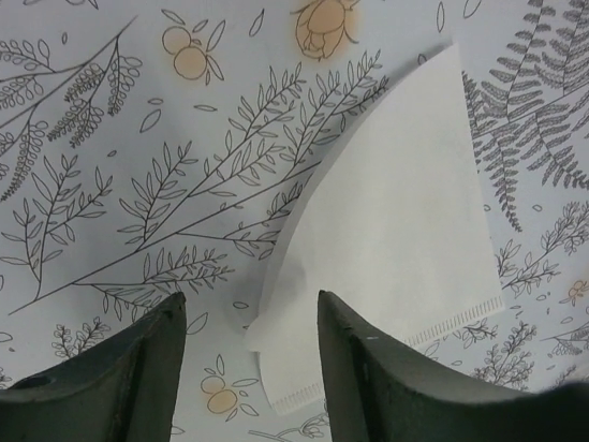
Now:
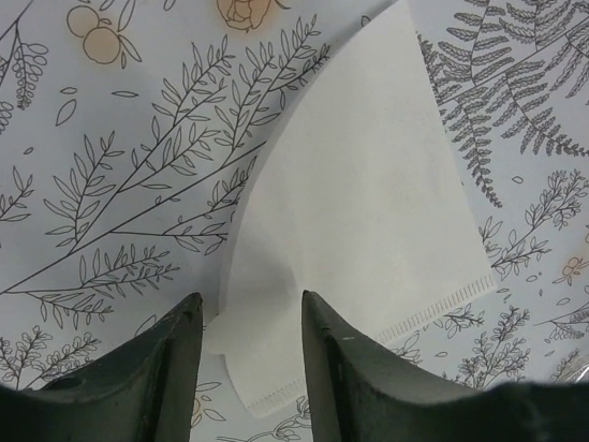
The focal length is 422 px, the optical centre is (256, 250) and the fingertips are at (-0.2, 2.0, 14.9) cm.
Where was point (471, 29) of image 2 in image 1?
[510, 72]
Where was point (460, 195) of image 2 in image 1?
[483, 221]
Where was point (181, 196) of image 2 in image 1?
[244, 204]
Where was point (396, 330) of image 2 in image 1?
[420, 338]
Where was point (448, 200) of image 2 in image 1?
[475, 223]
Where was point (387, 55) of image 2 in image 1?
[437, 90]
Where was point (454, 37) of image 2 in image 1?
[495, 78]
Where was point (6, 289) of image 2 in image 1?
[74, 280]
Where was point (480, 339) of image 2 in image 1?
[491, 351]
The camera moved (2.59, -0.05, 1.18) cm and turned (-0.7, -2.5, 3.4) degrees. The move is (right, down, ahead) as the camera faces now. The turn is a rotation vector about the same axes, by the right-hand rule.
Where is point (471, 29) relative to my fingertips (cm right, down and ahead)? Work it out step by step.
In image 1: (510, 72)
Lens distortion: small
Corrected for the turn = (510, 72) rotated by (0.7, 2.5, -3.4) degrees = (526, 45)
Disparity in x = 526 - 471 = 55 px
Pixels from centre = 526 - 256 = 270 px
Depth = (focal length · move right - pixels from centre · move ahead) / disparity = (422 · 2.59 - 270 · 1.18) / 55 = (1092.98 - 318.6) / 55 = 774.38 / 55 = 14.1 cm
Right of the camera = (x - centre x) · depth / focal length = (471 - 256) · 14.1 / 422 = 7.2 cm
Down from the camera = (y - centre y) · depth / focal length = (29 - 250) · 14.1 / 422 = -7.4 cm
From the fingertips = (right, down, depth) - fingertips = (7.2, -7.4, 14.1) - (-0.2, 2.0, 14.9) = (7.4, -9.4, -0.8) cm
Is that point where the fingertips would close? no
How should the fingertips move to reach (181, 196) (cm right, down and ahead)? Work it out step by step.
In image 1: (244, 204)
Lens distortion: small
Corrected for the turn = (244, 204) rotated by (0.7, 2.5, -3.4) degrees = (260, 199)
Disparity in x = 260 - 181 = 79 px
Pixels from centre = 260 - 256 = 4 px
Depth = (focal length · move right - pixels from centre · move ahead) / disparity = (422 · 2.59 - 4 · 1.18) / 79 = (1092.98 - 4.72) / 79 = 1088.26 / 79 = 13.8 cm
Right of the camera = (x - centre x) · depth / focal length = (181 - 256) · 13.8 / 422 = -2.5 cm
Down from the camera = (y - centre y) · depth / focal length = (196 - 250) · 13.8 / 422 = -1.8 cm
From the fingertips = (right, down, depth) - fingertips = (-2.5, -1.8, 13.8) - (-0.2, 2.0, 14.9) = (-2.3, -3.8, -1.1) cm
Is that point where the fingertips would close? no
